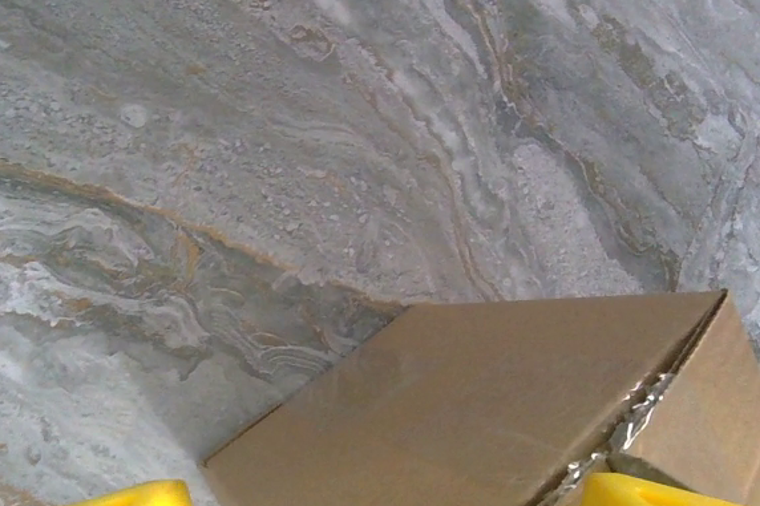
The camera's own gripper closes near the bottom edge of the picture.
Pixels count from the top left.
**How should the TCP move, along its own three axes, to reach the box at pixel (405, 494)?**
right: 0.2 inches, down: 0.9 inches and forward: 1.0 inches

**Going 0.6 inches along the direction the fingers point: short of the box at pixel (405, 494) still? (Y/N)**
Y

